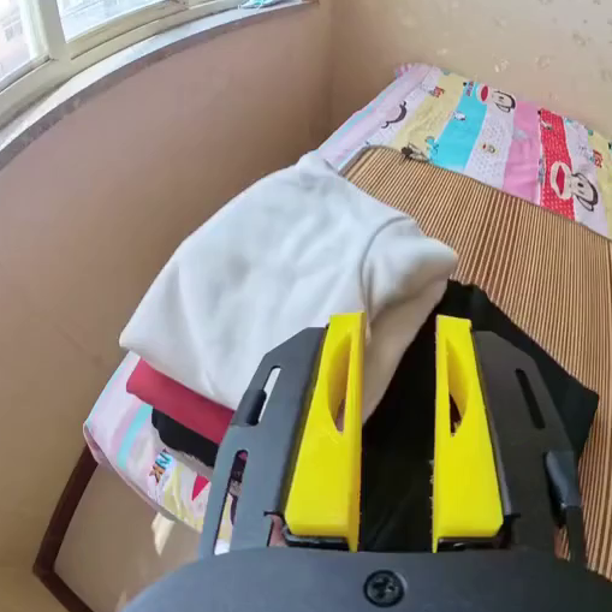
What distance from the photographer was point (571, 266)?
0.510m

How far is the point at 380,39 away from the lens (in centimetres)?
106.0

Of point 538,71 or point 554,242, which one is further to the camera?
point 538,71

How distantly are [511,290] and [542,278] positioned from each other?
82mm

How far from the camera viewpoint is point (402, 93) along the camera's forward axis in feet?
2.949

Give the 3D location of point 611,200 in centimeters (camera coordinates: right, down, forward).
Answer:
(78.4, -30.7, 62.4)

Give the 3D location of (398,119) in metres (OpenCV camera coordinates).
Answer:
(0.219, -0.499, 0.804)

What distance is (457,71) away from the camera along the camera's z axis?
39.12 inches

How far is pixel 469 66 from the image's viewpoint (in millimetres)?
955

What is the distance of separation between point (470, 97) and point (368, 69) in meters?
0.484

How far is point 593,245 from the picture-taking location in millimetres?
534

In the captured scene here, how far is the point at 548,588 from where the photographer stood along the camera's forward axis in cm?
3.3

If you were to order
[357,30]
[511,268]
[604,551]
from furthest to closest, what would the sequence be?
[357,30] → [511,268] → [604,551]

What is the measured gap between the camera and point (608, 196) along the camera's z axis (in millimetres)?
632

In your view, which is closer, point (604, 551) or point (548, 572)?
point (548, 572)

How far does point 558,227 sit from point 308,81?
3.494ft

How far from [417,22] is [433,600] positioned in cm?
144.7

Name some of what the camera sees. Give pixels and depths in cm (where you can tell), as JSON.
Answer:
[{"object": "red garment", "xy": [179, 408]}, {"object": "white long sleeve shirt", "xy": [281, 277]}, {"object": "striped cartoon sheet", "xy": [563, 170], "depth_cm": 68.7}]
